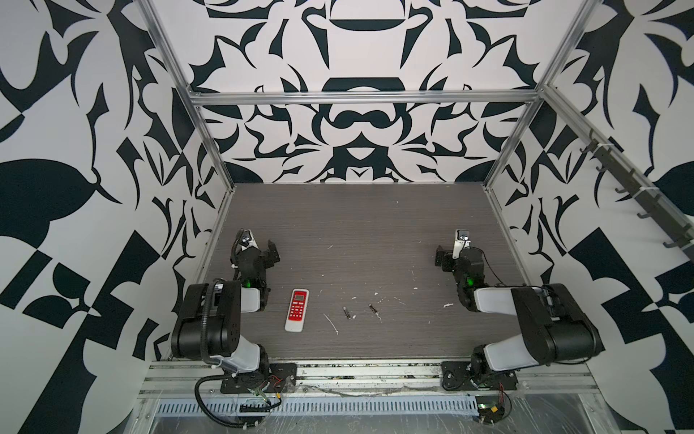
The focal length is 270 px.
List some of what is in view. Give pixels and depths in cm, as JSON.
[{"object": "white red remote control", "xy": [297, 307], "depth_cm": 86.5}, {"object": "aluminium frame rail", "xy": [300, 95], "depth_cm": 95.3}, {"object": "white slotted cable duct", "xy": [377, 404], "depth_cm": 72.1}, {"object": "small electronics board", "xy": [492, 409], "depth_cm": 71.6}]
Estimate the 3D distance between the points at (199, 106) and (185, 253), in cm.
51.9
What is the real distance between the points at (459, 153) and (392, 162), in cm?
27.9
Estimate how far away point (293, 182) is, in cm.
126.7
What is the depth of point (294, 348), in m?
0.813
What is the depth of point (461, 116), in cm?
102.8
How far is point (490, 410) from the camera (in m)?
0.716
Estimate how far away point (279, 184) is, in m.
1.251
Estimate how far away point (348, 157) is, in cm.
116.6
